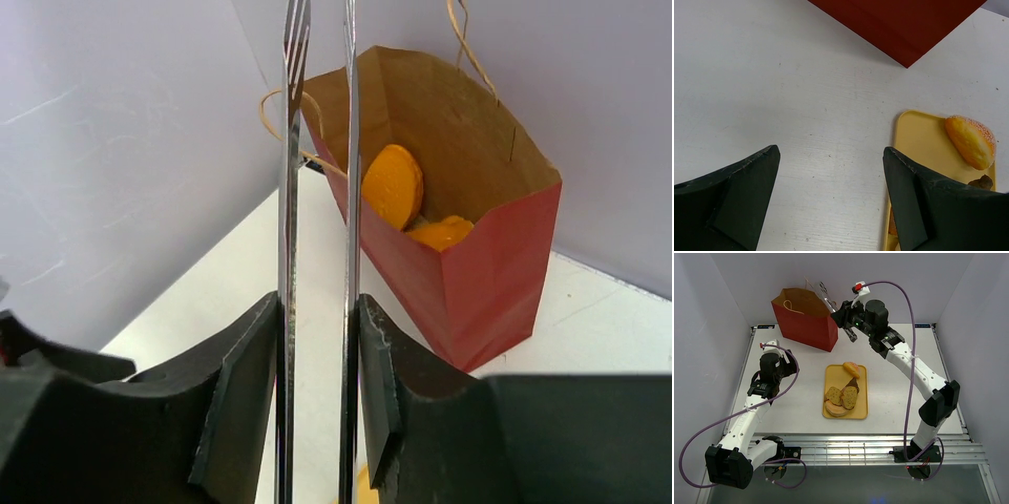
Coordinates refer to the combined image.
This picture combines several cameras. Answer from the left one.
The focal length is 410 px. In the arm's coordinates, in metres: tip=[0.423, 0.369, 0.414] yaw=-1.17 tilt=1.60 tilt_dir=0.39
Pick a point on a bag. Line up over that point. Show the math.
Bag: at (494, 273)
Where the gripper would land: (318, 303)
Gap right in the image ≈ 0.099 m
Gap up in the image ≈ 0.142 m
Image right, in the arm's axes = (cos(yaw), sin(yaw)) = (cos(-1.17), sin(-1.17)) = (0.390, -0.921)
Image up, in the arm's axes = (-sin(yaw), cos(yaw)) = (0.921, 0.390)
Move = gap right × image right + gap up × image up = 0.099 × (0.390, -0.921) + 0.142 × (0.921, 0.390) = (0.169, -0.036) m
New position = tip + move = (0.423, 0.369) + (0.169, -0.036) = (0.592, 0.333) m
Length of the move = √(0.169² + (-0.036)²) = 0.173 m
Already lined up (within 0.02 m)? 0.173 ≥ 0.02, so no
